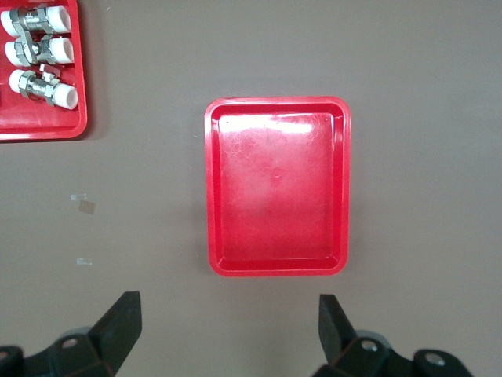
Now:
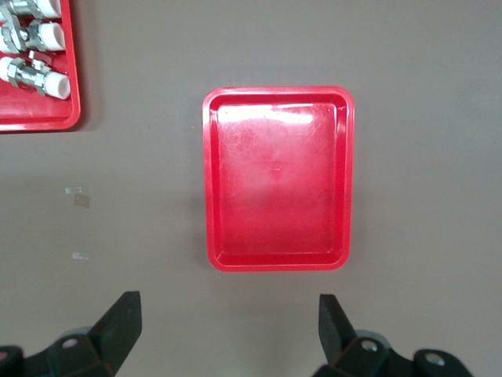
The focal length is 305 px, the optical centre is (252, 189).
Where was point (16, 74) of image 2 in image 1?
[27, 85]
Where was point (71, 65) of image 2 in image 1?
[79, 77]
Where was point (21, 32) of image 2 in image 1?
[33, 46]
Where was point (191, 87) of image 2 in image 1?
[194, 98]
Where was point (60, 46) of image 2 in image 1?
[68, 59]
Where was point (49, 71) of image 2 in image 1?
[58, 82]
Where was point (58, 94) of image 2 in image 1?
[66, 105]
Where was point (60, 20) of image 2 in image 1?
[69, 34]
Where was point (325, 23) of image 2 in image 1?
[321, 36]
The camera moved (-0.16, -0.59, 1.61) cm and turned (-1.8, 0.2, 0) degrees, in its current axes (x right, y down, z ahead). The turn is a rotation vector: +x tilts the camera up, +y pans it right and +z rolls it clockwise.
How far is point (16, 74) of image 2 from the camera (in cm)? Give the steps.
In image 1: (27, 85)
Lens distortion: small
Without the rotation = (27, 85) rotated by (1.8, -0.2, 0) degrees = (23, 74)
Parallax in x = 23 - 16 = 7 px, too small to triangulate
Depth ≈ 49.7 cm
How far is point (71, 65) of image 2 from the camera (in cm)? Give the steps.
In image 1: (79, 77)
Lens distortion: small
Without the rotation = (79, 77) rotated by (1.8, -0.2, 0) degrees = (75, 66)
Parallax in x = 75 - 71 = 4 px, too small to triangulate
Depth ≈ 51.2 cm
